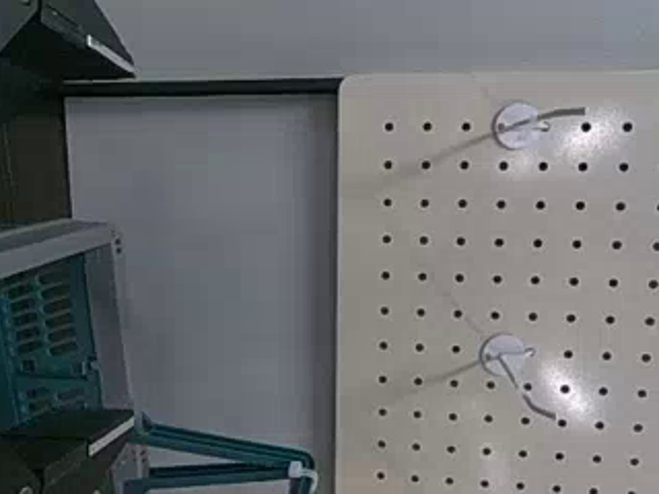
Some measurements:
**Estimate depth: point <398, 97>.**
33.7 cm

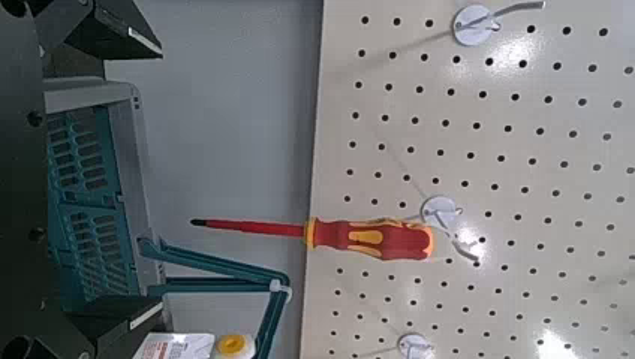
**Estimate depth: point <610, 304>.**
34.0 cm

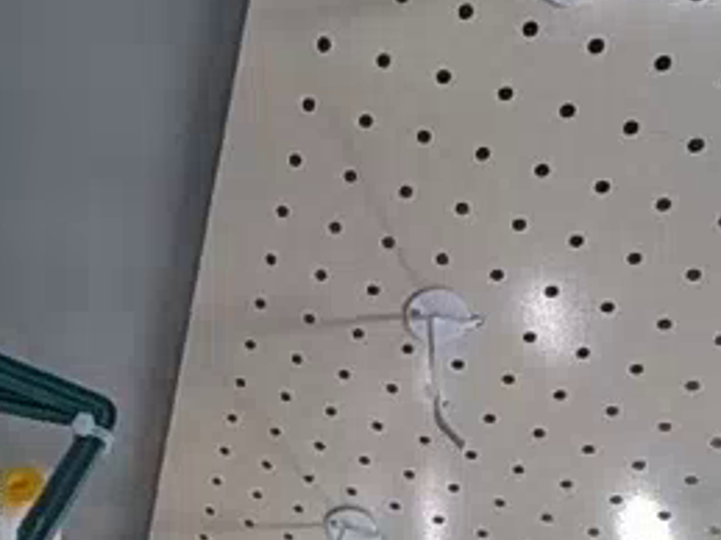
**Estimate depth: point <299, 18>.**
27.5 cm

